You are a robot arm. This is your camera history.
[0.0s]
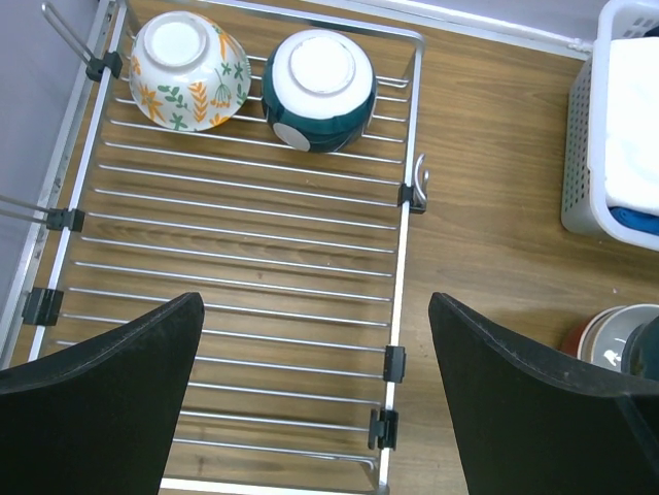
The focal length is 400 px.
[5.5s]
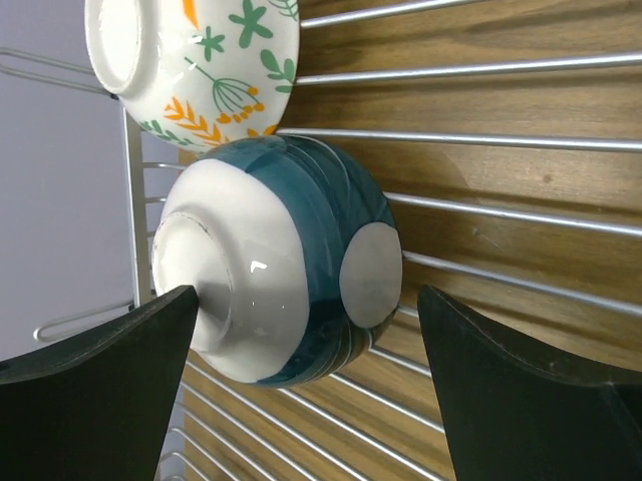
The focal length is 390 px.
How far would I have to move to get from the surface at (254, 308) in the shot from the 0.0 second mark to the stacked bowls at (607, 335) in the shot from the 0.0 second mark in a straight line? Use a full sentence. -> The stacked bowls at (607, 335) in the shot from the 0.0 second mark lies at a distance from the surface at (254, 308) in the shot from the 0.0 second mark of about 33.0 cm.
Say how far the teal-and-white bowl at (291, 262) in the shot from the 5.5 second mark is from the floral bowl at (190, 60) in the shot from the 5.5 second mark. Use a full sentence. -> As the crow flies, the teal-and-white bowl at (291, 262) in the shot from the 5.5 second mark to the floral bowl at (190, 60) in the shot from the 5.5 second mark is 9.7 cm.
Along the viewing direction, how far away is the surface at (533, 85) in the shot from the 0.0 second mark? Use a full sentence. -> The surface at (533, 85) in the shot from the 0.0 second mark has a depth from the camera of 50.2 cm.
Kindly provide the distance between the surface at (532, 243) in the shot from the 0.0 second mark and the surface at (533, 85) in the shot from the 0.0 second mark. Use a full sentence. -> The distance from the surface at (532, 243) in the shot from the 0.0 second mark to the surface at (533, 85) in the shot from the 0.0 second mark is 20.6 cm.
